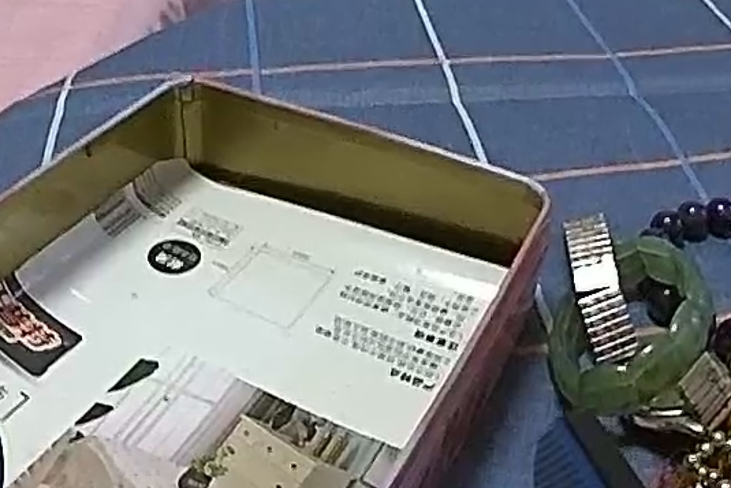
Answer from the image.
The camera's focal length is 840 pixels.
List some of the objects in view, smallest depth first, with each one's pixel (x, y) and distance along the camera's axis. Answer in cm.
green jade bangle: [655, 372]; 21.8 cm
silver wristwatch: [608, 321]; 24.9 cm

